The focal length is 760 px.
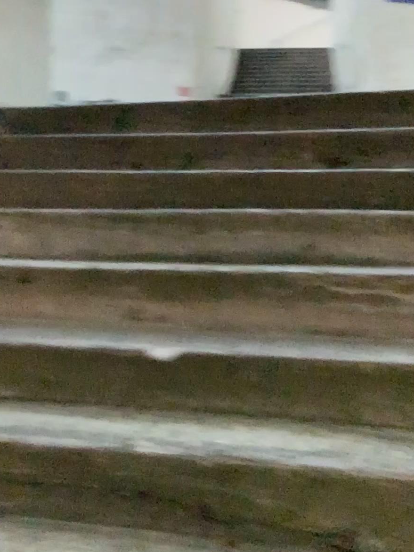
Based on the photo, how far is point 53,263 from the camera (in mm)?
2097

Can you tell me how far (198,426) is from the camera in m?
1.56

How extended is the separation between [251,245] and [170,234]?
27 cm

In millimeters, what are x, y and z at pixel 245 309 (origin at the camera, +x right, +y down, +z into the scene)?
(98, 86, 1949)

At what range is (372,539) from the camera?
128 cm

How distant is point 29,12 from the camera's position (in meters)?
3.66

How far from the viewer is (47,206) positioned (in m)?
2.64

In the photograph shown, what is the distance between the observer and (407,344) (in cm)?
171

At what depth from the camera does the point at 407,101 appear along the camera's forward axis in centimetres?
278

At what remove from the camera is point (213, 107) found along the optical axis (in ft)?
10.0

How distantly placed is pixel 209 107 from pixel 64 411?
176cm

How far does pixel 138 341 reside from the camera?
5.78ft

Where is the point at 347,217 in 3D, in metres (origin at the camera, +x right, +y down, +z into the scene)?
(0.43, -0.18, 2.31)

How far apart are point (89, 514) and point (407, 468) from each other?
0.59 metres

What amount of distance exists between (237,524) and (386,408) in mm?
425

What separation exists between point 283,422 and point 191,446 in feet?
0.80

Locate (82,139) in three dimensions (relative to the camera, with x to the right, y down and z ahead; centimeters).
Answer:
(-50, -55, 308)
